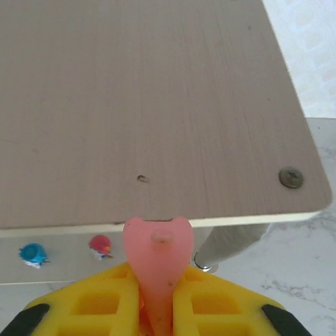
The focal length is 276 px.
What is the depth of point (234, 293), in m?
0.07
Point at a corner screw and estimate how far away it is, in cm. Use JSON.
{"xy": [291, 176], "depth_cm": 14.3}
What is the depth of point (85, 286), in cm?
7.2
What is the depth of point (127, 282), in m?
0.07
